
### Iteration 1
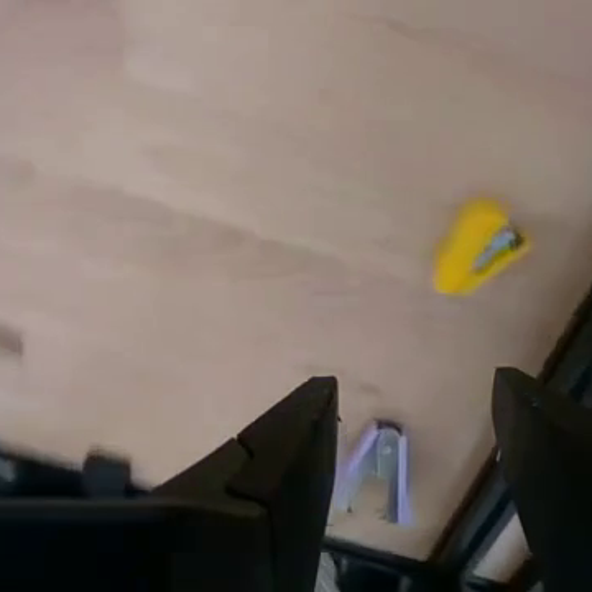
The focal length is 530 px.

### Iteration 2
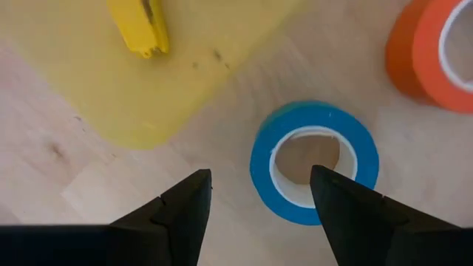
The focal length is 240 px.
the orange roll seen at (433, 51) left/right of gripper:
Right.
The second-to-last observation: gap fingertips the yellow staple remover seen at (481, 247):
12 centimetres.
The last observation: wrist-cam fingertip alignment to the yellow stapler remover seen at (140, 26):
Left 6 centimetres and up 6 centimetres.
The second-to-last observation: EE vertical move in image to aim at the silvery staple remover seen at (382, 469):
Down.
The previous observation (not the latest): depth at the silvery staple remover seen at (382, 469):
29 centimetres.
